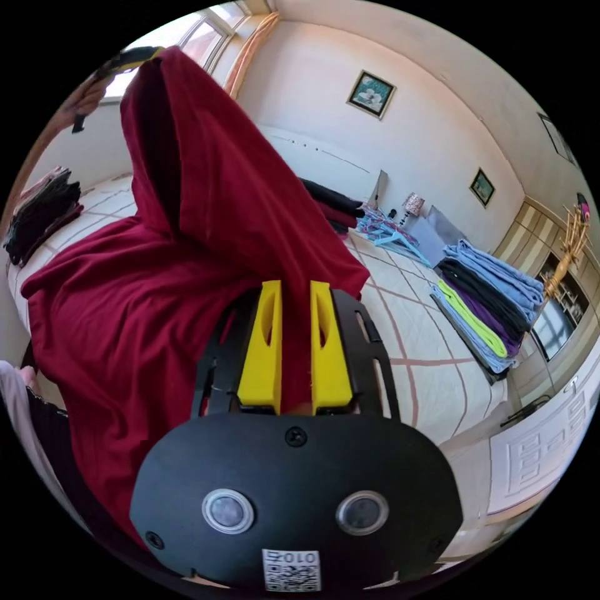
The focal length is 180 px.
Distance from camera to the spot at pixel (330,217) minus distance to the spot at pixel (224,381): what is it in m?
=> 0.432 meters
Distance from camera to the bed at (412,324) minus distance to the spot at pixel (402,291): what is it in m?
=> -0.104 meters
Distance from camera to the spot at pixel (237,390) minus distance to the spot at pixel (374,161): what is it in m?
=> -1.535 meters
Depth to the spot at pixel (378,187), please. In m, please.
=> 1.809 meters
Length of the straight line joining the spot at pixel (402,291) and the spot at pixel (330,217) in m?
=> 0.309 meters
